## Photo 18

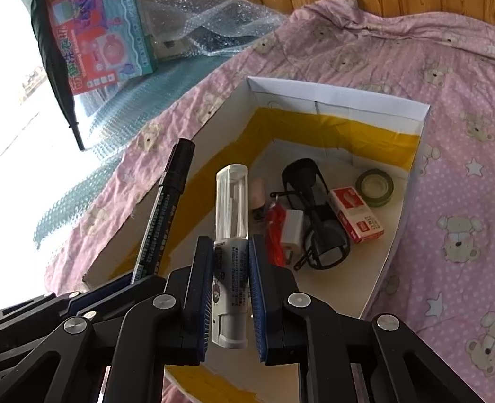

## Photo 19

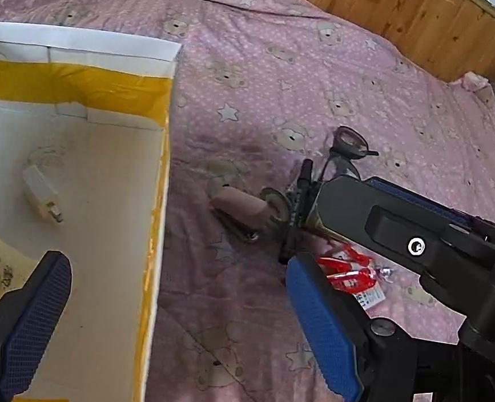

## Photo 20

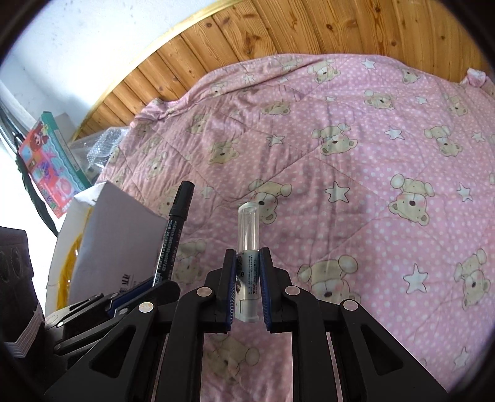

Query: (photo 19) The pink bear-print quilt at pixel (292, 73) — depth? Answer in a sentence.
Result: It's roughly 52.6 cm from the lens.
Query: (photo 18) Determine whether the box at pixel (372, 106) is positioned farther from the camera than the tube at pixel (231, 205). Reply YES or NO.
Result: YES
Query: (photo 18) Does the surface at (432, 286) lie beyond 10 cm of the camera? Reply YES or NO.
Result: YES
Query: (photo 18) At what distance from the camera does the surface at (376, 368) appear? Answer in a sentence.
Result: The camera is 6.2 cm from the surface at (376, 368).
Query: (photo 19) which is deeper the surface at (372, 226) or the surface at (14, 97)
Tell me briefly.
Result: Farther: the surface at (14, 97)
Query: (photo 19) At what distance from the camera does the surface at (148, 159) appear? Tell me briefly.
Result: Depth: 35.8 cm.
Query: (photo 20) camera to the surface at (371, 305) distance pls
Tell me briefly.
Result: About 12.2 cm.
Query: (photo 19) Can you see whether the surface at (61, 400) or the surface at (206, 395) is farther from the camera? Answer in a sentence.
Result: The surface at (206, 395), it's more distant.
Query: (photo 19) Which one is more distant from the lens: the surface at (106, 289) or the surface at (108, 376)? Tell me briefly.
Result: the surface at (106, 289)
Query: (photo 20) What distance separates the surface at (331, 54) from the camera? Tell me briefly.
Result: Approximately 26.0 cm.
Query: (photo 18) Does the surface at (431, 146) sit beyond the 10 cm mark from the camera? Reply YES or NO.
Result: YES
